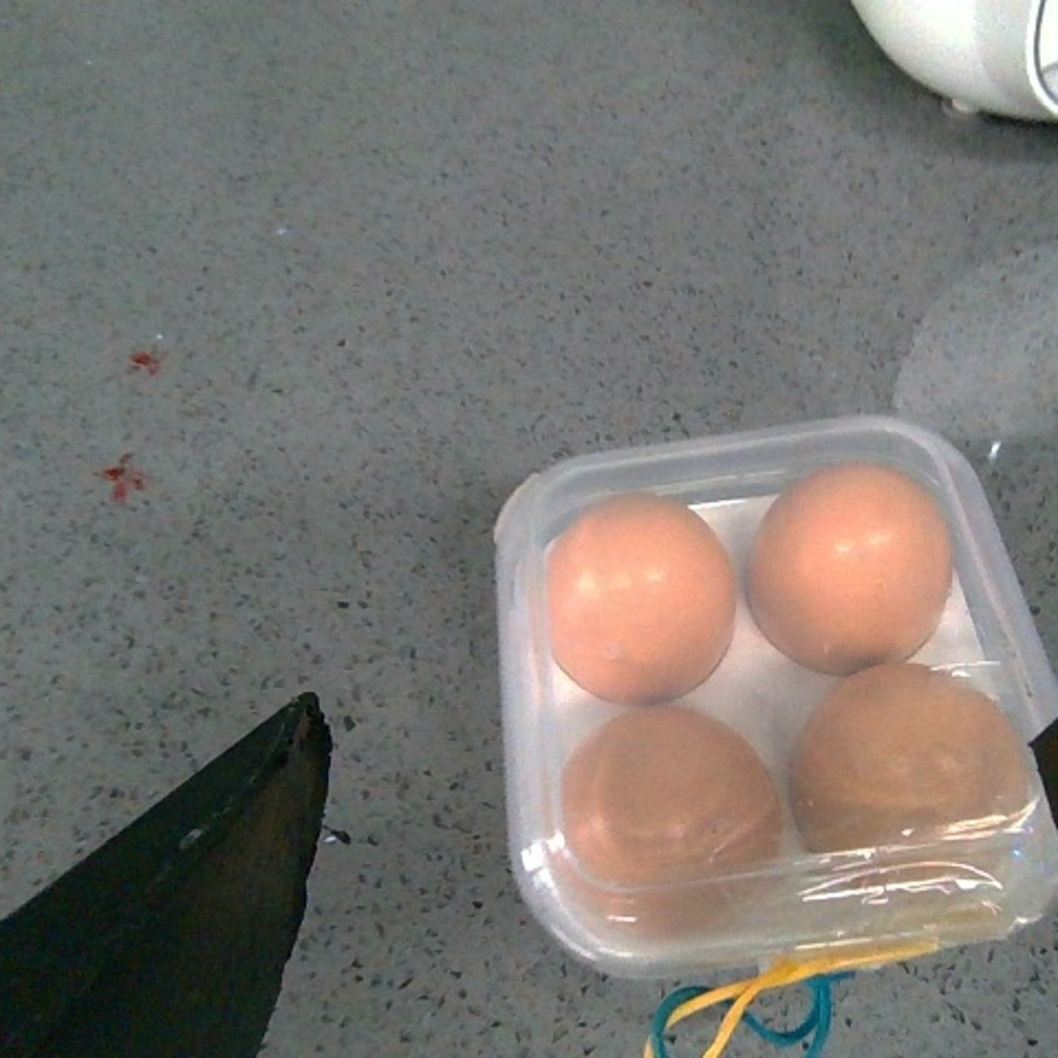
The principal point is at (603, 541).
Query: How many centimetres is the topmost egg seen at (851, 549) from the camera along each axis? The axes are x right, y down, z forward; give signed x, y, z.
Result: (4.8, 0.1, 16.7)
